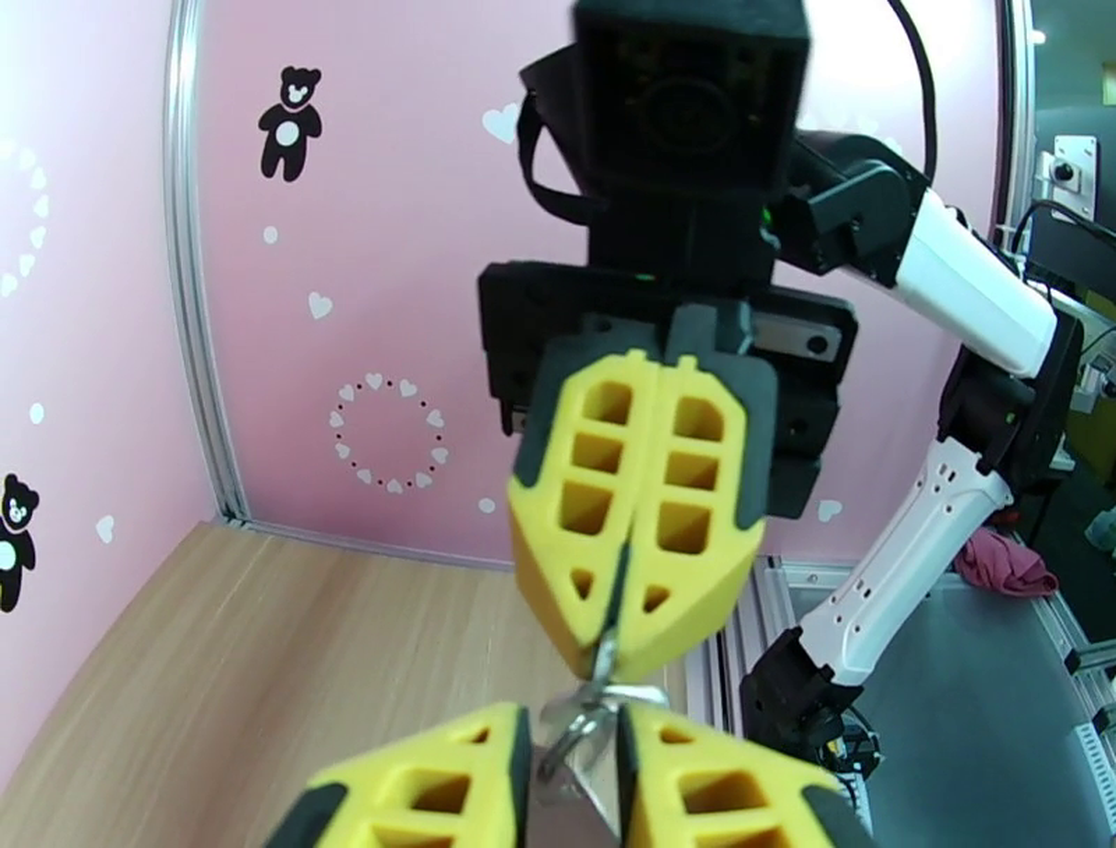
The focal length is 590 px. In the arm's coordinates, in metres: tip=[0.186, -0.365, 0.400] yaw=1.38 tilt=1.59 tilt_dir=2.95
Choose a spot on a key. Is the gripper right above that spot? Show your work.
Key: at (608, 652)
Where the gripper would land: below the picture
Error right in the picture ~ 0.004 m
Error up in the picture ~ 0.012 m
Picture right, in the arm's axes = (cos(yaw), sin(yaw)) = (cos(1.38), sin(1.38)) = (0.190, 0.982)
Picture up, in the arm's axes = (-sin(yaw), cos(yaw)) = (-0.982, 0.190)
Move = error right * picture right + error up * picture up = 0.004 * (0.190, 0.982) + 0.012 * (-0.982, 0.190) = (-0.011, 0.006) m
Target = tip + move = (0.186, -0.365) + (-0.011, 0.006) = (0.175, -0.359) m
Length of the move = sqrt((-0.011)**2 + 0.006**2) = 0.013 m
Lined up (within 0.02 m)? 0.013 < 0.02, so yes
